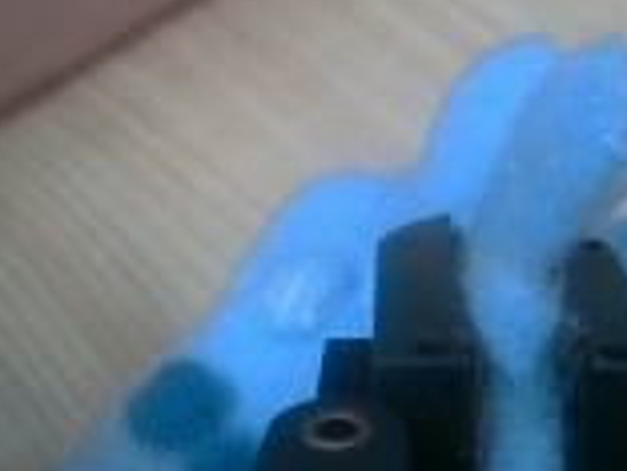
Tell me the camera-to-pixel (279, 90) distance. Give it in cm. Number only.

25.9

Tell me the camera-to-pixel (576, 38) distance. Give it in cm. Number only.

24.7

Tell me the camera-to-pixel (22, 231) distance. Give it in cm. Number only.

24.6

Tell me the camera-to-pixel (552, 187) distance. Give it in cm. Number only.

10.7

